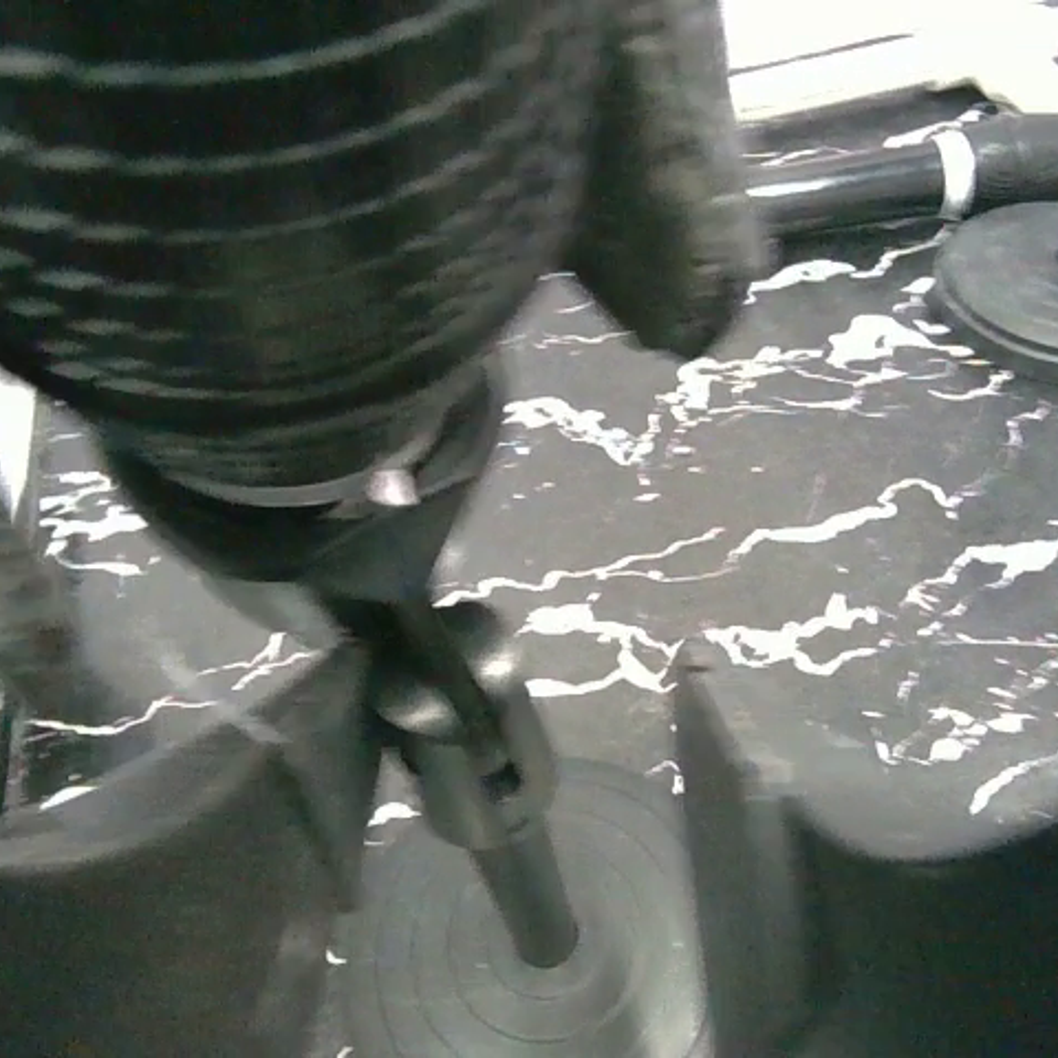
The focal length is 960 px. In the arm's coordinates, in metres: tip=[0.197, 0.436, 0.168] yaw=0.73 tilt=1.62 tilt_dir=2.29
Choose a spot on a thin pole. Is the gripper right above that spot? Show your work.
Thin pole: pixel (490, 794)
Where the gripper would land: (593, 972)
Gap right in the image ≈ -0.004 m
Gap up in the image ≈ -0.023 m (measured parallel to the ground, though from here the point appears above the landing spot)
Image right, in the arm's axes = (cos(yaw), sin(yaw)) = (cos(0.73), sin(0.73)) = (0.745, 0.667)
Image up, in the arm's axes = (-sin(yaw), cos(yaw)) = (-0.667, 0.745)
Move = gap right × image right + gap up × image up = -0.004 × (0.745, 0.667) + (-0.023) × (-0.667, 0.745) = (0.012, -0.020) m
New position = tip + move = (0.197, 0.436) + (0.012, -0.020) = (0.209, 0.416) m
Distance to move = √(0.012² + (-0.020)²) = 0.023 m
Lined up (within 0.02 m)? 0.023 ≥ 0.02, so no
